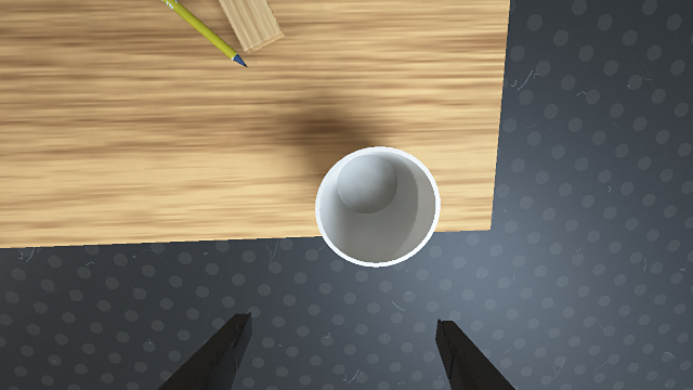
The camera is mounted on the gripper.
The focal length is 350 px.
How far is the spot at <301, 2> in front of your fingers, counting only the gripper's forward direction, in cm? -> 19.3
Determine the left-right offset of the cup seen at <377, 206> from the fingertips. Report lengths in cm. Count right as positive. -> 2.7
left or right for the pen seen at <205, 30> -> left
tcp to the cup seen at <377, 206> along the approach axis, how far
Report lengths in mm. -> 184
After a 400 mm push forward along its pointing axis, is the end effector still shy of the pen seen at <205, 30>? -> no
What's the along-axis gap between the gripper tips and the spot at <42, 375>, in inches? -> 6.4
